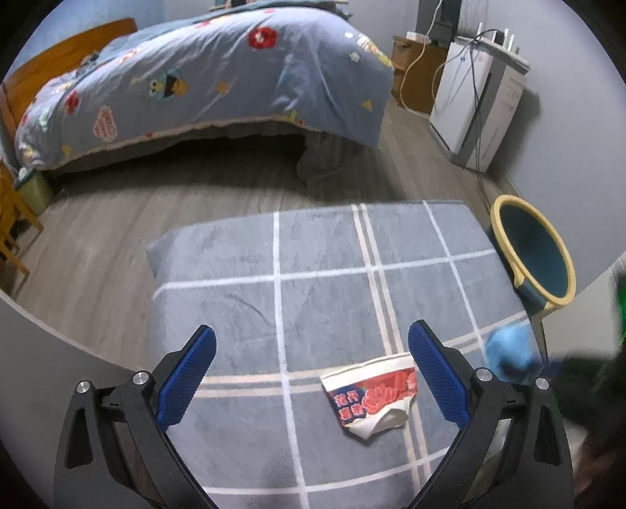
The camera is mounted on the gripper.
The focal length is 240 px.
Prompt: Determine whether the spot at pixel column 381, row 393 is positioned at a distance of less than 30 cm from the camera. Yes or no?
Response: yes

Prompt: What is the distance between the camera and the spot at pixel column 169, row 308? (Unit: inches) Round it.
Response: Around 10 in.

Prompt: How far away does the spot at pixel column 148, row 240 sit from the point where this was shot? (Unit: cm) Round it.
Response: About 59 cm from the camera.

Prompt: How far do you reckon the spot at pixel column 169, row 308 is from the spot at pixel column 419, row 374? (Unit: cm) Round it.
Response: The distance is about 30 cm.

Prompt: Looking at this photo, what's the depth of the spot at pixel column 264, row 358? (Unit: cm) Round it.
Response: Depth: 23 cm.

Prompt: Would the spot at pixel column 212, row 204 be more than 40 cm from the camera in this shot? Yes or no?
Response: yes

